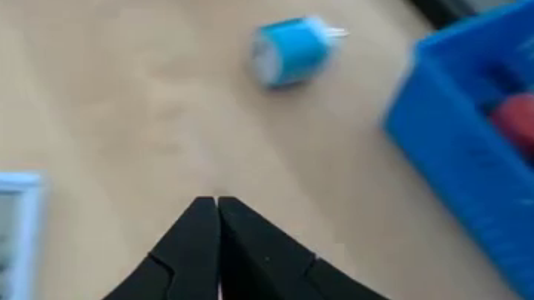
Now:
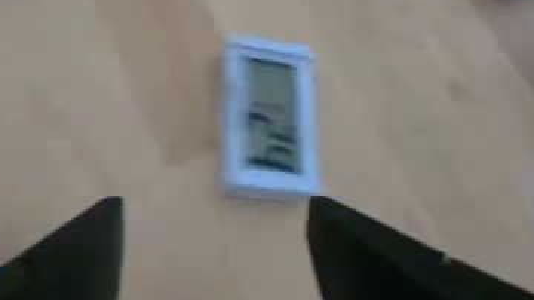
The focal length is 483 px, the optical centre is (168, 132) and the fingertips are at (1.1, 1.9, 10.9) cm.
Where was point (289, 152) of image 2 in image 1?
[1, 279]
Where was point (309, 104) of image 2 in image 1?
[30, 228]
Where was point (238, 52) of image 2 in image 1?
out of view
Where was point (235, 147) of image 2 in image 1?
out of view
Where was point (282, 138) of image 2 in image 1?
out of view
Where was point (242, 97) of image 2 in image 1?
out of view
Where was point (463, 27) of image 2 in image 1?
[230, 127]
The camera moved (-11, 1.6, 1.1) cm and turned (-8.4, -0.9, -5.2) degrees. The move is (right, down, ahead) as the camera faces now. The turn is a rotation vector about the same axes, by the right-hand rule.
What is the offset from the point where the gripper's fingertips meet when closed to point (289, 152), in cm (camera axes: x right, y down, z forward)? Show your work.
Match in image 1: (1, 279)
Lens distortion: small
With the camera's turn undone = (1, 279) rotated by (8.4, 0.9, 5.2) degrees = (5, 189)
Parallax in x = 5 - 289 = -284 px
Pixels from centre = 5 - 168 = -163 px
Depth = (focal length · move right - pixels from centre · move ahead) / parallax = (483 · (-11) - (-163) · 1.1) / (-284) = (-5313 - (-179.3)) / (-284) = -5133.7 / (-284) = 18.1 cm
Right of the camera = (x - centre x) · depth / focal length = (289 - 168) · 18.1 / 483 = 4.5 cm
Down from the camera = (y - centre y) · depth / focal length = (152 - 132) · 18.1 / 483 = 0.7 cm
Offset = (right, down, depth) - fingertips = (4.5, 0.7, 18.1) - (1.1, 1.9, 10.9) = (3.4, -1.2, 7.2) cm
Between the fingers? no
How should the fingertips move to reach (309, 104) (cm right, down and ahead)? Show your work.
Match in image 1: (30, 228)
Lens distortion: small
With the camera's turn undone = (30, 228) rotated by (8.4, 0.9, 5.2) degrees = (36, 144)
Parallax in x = 36 - 309 = -273 px
Pixels from centre = 36 - 168 = -132 px
Depth = (focal length · move right - pixels from centre · move ahead) / parallax = (483 · (-11) - (-132) · 1.1) / (-273) = (-5313 - (-145.2)) / (-273) = -5167.8 / (-273) = 18.9 cm
Right of the camera = (x - centre x) · depth / focal length = (309 - 168) · 18.9 / 483 = 5.5 cm
Down from the camera = (y - centre y) · depth / focal length = (104 - 132) · 18.9 / 483 = -1.1 cm
Offset = (right, down, depth) - fingertips = (5.5, -1.1, 18.9) - (1.1, 1.9, 10.9) = (4.4, -3.0, 8.0) cm
Between the fingers? no
